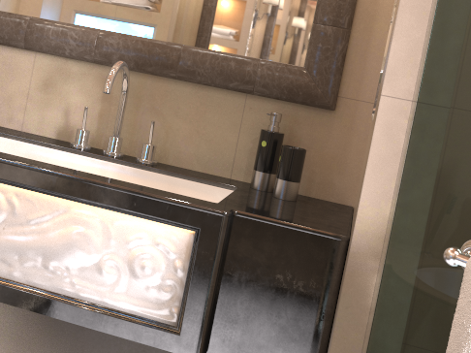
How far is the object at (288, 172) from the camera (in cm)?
220.9
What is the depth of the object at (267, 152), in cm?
229.3
